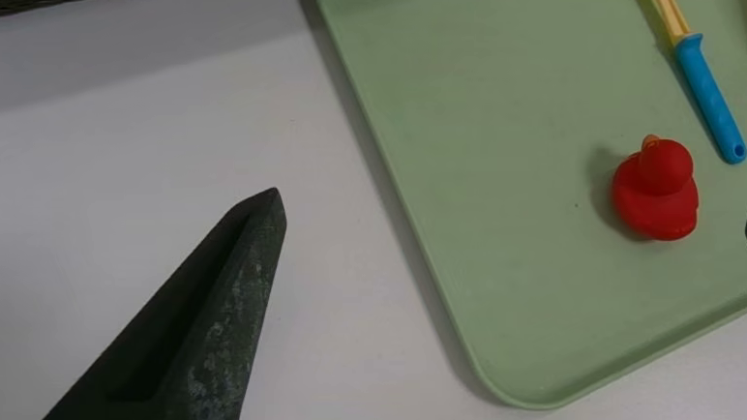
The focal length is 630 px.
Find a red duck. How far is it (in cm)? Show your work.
Location: (653, 179)
Edge pixels: (650, 237), (661, 138)
Apparent size = sqrt((661 - 650)^2 + (237 - 138)^2) = 100 px
True size: about 5.0 cm
Distance = focal length * true size / apparent size = 630 * 5.0 / 100 = 31.5 cm
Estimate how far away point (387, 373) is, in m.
0.288
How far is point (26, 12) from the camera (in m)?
0.298
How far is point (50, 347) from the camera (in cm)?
26.1
